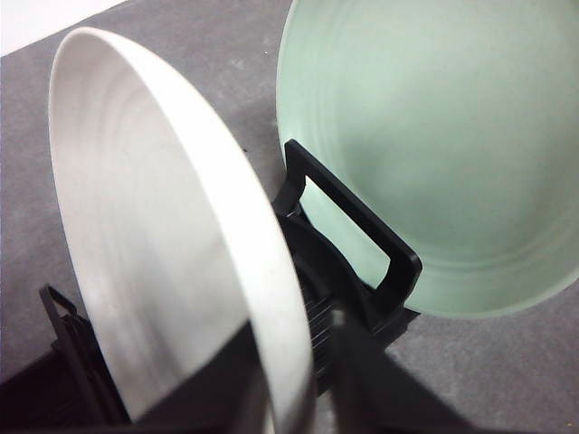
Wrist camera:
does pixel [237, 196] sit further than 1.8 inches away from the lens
yes
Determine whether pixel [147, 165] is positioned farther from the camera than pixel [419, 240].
no
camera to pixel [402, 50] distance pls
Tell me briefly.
Along the camera's viewing axis, pixel [402, 50] is 8.6 inches out.
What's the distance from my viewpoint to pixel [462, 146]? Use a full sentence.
The estimated depth of pixel [462, 146] from the camera is 8.2 inches.
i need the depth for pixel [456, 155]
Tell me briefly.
In camera coordinates, pixel [456, 155] has a depth of 8.4 inches.
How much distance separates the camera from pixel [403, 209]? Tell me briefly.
The camera's distance to pixel [403, 209] comes out to 9.6 inches.
